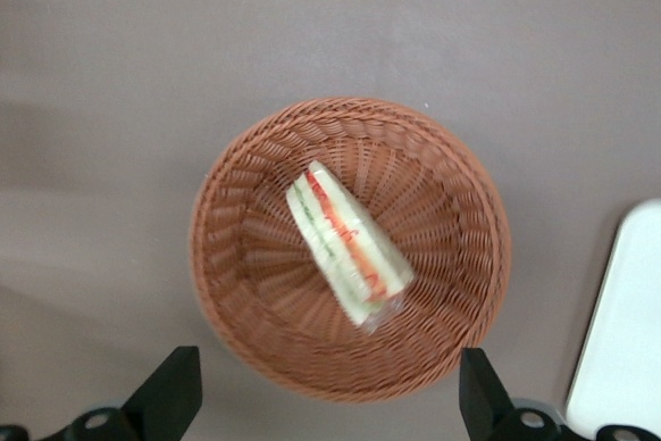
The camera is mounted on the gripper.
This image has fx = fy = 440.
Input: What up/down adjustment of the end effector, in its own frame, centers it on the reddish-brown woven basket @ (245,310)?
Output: 9.3cm down
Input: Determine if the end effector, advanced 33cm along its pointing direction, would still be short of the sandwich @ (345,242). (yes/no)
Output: no
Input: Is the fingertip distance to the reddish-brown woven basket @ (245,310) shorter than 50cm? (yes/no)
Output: yes
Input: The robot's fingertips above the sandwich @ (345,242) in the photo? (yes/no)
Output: no
